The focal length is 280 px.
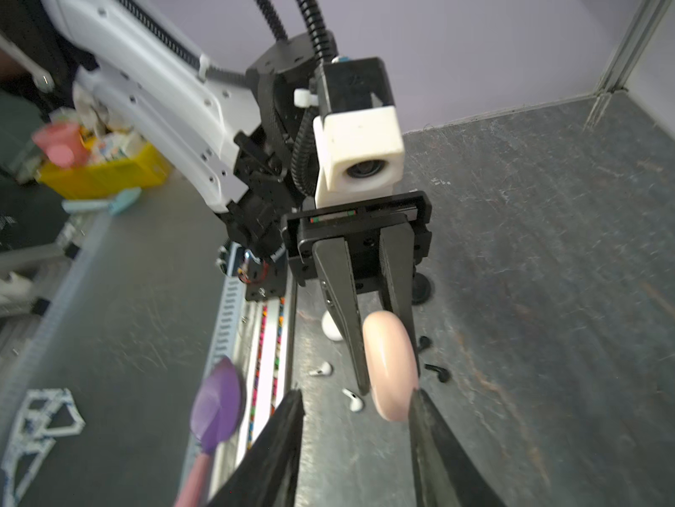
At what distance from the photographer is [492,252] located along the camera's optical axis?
1.461 ft

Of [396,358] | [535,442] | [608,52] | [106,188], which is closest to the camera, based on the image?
[396,358]

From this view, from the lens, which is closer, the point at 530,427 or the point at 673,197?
the point at 530,427

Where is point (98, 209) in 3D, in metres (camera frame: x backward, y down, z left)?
(-0.727, -0.101, 0.579)

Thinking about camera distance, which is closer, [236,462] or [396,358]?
[396,358]

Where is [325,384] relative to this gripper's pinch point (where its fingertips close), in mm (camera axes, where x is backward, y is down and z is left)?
(-310, 124, 20)

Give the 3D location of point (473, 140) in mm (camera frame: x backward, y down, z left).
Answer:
(-581, -226, -292)

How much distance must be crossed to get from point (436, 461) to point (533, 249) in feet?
1.530

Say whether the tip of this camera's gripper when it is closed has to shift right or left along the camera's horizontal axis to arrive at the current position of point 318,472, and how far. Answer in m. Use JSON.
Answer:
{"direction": "left", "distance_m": 0.026}

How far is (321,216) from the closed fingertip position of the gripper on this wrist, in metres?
0.115

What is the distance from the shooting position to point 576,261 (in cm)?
40.7

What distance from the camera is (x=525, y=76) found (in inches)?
22.92

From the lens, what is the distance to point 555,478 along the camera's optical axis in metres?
0.301

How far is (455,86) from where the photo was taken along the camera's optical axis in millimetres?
594

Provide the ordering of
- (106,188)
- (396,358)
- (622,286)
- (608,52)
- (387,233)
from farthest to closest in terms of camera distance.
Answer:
1. (106,188)
2. (608,52)
3. (622,286)
4. (387,233)
5. (396,358)

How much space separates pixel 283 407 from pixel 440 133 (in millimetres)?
653

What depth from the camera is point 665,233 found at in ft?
1.301

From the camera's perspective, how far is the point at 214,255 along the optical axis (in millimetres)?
576

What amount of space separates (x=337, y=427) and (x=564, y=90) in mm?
797

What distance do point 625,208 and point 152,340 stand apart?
0.812 meters

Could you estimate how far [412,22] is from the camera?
0.508m

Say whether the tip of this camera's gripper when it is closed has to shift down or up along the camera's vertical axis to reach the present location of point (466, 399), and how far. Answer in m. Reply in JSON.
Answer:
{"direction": "down", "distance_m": 0.126}

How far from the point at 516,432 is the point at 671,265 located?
32.1cm

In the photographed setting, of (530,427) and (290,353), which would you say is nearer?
(530,427)

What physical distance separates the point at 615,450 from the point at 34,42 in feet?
2.272

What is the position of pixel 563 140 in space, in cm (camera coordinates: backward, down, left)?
(-52.8, -20.8, -44.7)

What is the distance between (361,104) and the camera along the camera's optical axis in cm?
11.4
